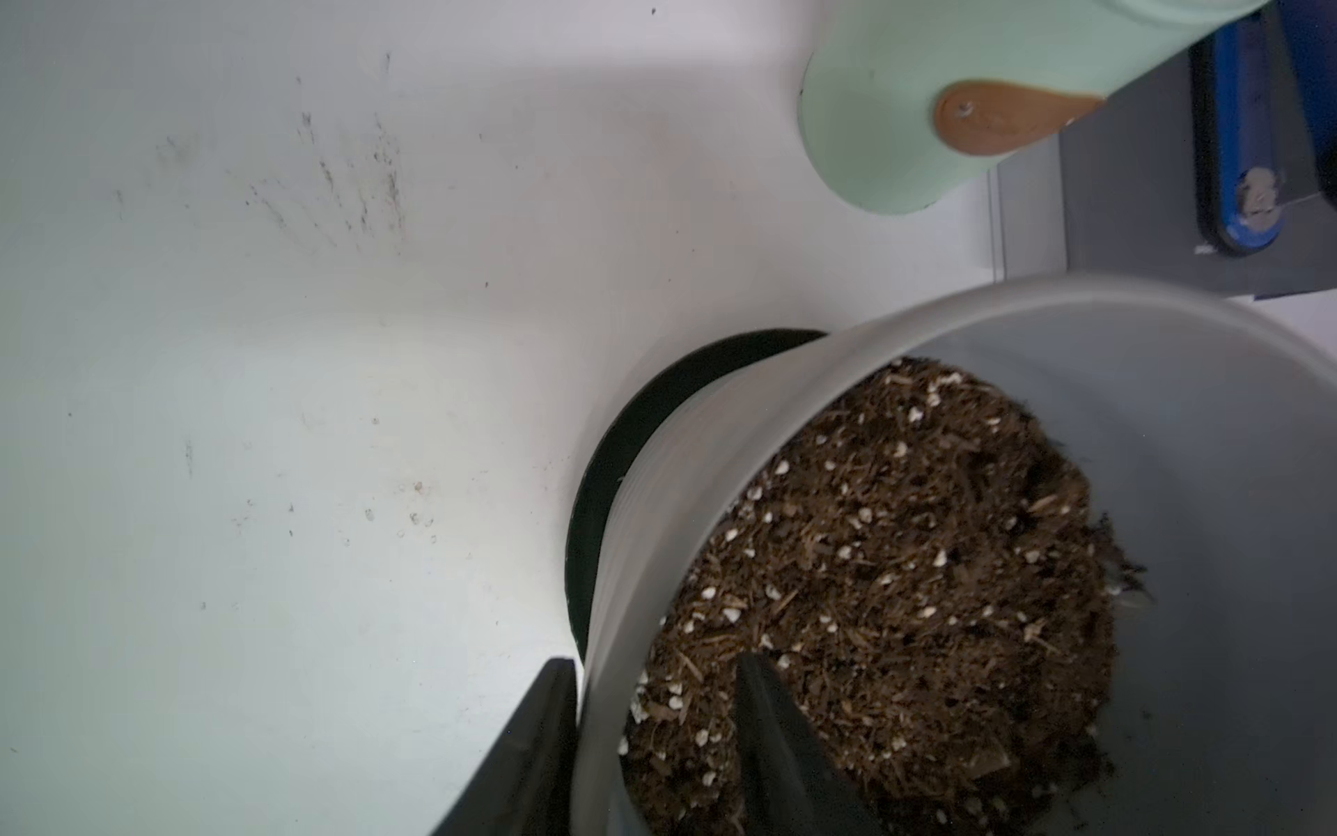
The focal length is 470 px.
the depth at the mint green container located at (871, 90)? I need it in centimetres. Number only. 19.6
